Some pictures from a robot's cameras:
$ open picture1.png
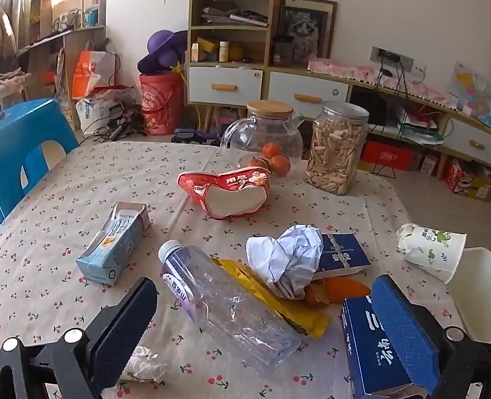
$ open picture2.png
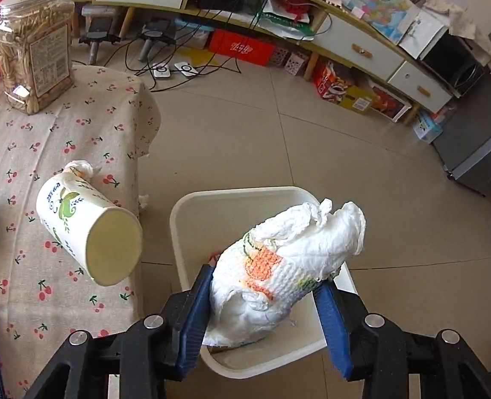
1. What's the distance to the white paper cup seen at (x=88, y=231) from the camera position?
I'd say 0.133m.
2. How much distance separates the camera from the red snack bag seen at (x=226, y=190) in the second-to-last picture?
0.354m from the camera.
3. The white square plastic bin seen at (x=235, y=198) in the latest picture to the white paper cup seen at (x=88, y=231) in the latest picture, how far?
About 0.229m.
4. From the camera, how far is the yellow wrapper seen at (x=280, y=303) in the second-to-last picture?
Roughly 0.242m.
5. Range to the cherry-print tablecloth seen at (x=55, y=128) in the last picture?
About 0.239m from the camera.
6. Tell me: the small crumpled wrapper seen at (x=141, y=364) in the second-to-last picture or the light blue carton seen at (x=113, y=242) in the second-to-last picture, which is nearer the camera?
The small crumpled wrapper is in front.
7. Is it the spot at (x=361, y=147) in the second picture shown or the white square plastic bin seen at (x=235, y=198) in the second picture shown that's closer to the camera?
The white square plastic bin seen at (x=235, y=198) in the second picture shown is in front.
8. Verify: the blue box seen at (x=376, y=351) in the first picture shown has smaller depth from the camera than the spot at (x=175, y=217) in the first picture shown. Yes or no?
yes
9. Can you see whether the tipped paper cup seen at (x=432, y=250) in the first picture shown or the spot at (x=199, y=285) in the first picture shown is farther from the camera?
It's the tipped paper cup seen at (x=432, y=250) in the first picture shown.
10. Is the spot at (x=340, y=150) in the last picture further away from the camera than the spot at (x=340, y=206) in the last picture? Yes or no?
yes
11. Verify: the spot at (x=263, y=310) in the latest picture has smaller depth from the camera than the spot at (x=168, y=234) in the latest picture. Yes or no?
yes
